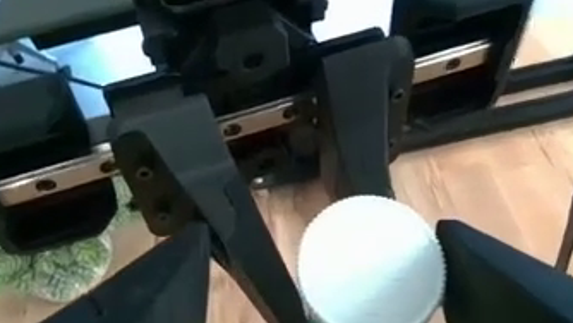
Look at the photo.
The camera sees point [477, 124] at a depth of 60.7 cm.
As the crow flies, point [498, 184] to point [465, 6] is 42.2 cm.
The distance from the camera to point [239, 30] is 15.6 cm.
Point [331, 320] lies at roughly 9.5 cm from the camera.
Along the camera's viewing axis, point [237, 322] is 50.7 cm out.
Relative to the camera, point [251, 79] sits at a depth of 16.3 cm.
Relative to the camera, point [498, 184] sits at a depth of 55.5 cm.
